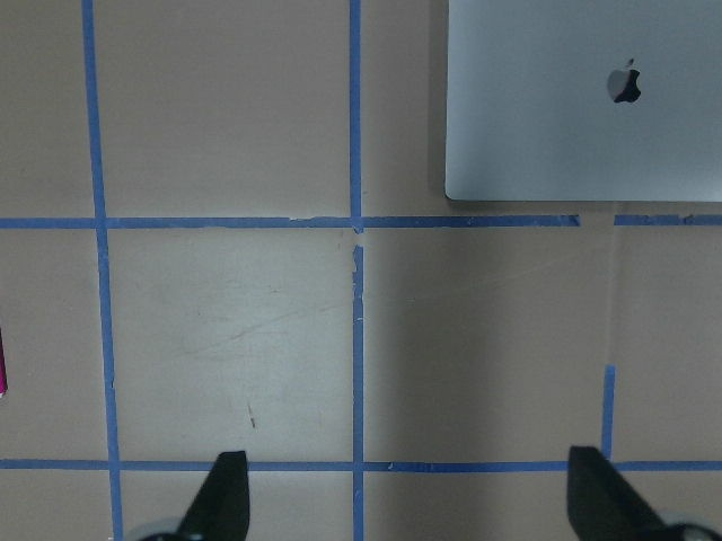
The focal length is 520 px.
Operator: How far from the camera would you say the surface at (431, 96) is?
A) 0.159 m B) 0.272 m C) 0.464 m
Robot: C
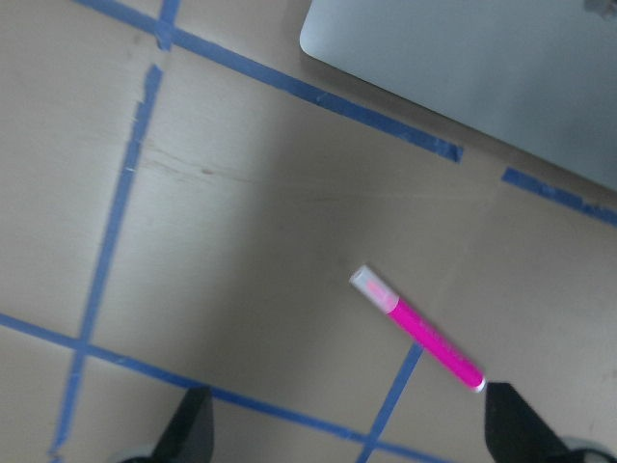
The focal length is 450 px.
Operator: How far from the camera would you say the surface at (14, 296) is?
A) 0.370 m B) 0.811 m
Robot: A
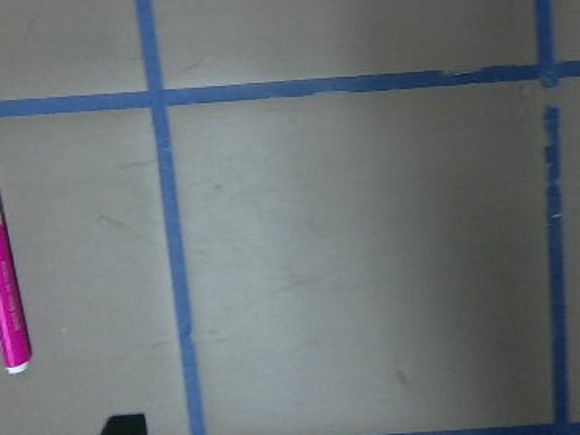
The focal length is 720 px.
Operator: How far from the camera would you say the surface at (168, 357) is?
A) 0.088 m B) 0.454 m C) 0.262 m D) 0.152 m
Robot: B
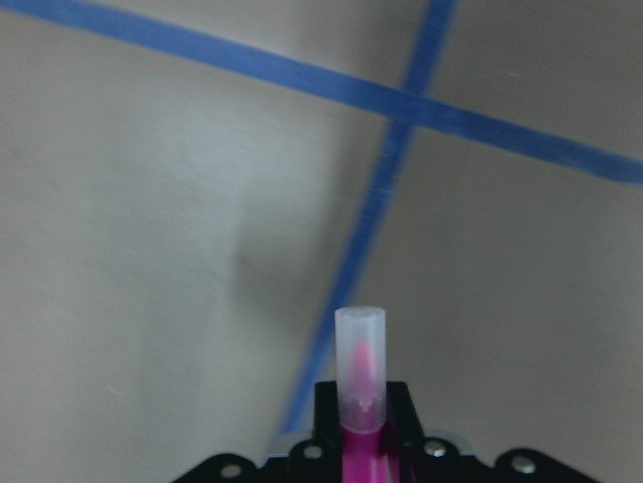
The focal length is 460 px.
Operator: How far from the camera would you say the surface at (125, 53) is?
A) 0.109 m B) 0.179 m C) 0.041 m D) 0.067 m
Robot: B
